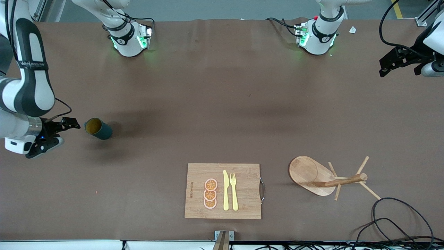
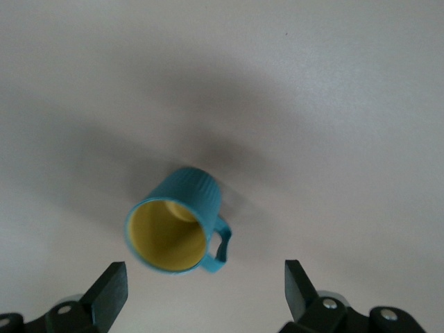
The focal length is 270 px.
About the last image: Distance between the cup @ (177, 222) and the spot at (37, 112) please approximately 222 mm
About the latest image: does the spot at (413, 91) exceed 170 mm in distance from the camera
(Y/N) Y
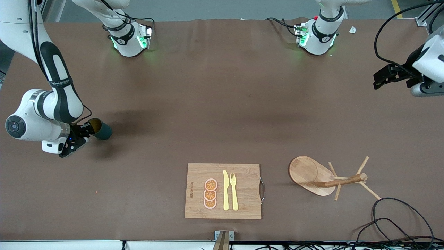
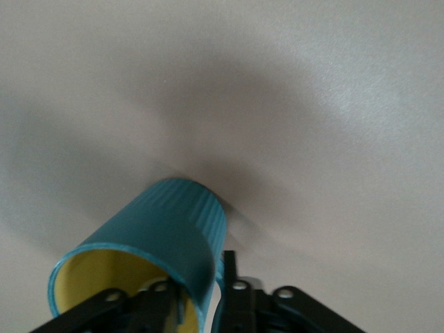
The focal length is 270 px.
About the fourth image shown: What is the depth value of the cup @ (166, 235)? approximately 138 mm
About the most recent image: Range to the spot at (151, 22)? approximately 170 mm
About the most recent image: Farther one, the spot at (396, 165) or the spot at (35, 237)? the spot at (35, 237)
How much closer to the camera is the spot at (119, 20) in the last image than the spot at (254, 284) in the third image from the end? 192 mm
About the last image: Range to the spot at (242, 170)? approximately 191 mm
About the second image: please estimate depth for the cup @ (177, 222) approximately 336 mm
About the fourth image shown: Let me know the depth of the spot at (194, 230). approximately 154 mm
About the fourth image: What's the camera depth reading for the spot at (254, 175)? approximately 191 mm
